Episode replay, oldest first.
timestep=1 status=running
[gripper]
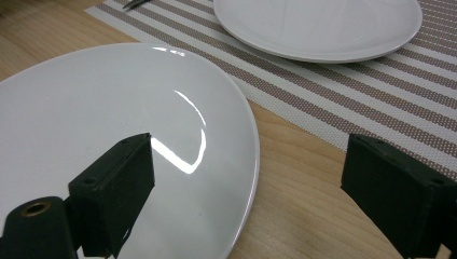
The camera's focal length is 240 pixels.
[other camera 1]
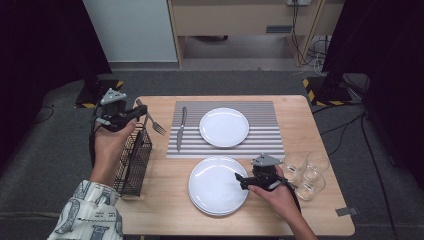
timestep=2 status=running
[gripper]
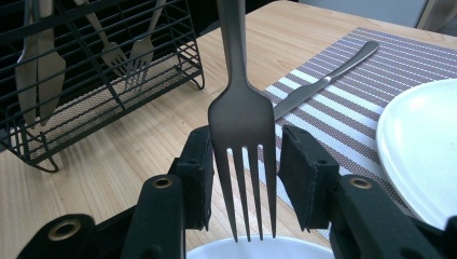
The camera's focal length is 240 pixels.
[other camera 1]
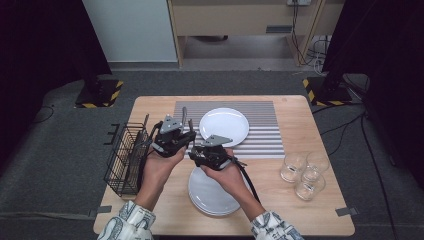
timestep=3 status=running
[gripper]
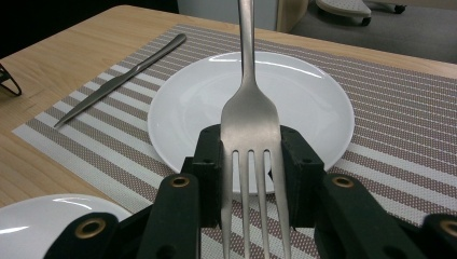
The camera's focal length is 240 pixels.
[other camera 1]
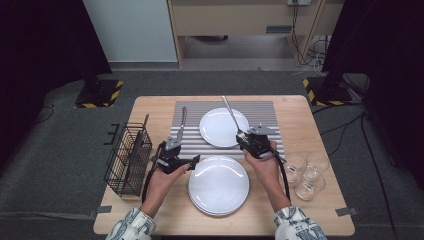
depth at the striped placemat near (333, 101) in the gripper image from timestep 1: 18 cm.
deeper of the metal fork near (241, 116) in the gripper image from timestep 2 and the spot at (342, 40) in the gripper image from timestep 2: The spot at (342, 40) in the gripper image from timestep 2.
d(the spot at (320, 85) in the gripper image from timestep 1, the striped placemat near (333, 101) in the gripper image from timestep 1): 2 cm.
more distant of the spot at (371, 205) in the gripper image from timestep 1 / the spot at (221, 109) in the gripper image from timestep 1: The spot at (221, 109) in the gripper image from timestep 1.
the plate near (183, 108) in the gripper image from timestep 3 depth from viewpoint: 26 cm.
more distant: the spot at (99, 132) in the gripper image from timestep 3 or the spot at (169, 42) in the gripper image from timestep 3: The spot at (169, 42) in the gripper image from timestep 3.
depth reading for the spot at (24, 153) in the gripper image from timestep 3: 23 cm.
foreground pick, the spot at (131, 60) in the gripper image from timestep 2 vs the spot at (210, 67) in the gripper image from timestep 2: The spot at (131, 60) in the gripper image from timestep 2.
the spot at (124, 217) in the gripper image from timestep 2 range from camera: 6 cm.
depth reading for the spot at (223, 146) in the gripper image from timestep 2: 8 cm.
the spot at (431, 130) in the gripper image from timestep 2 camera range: 21 cm.
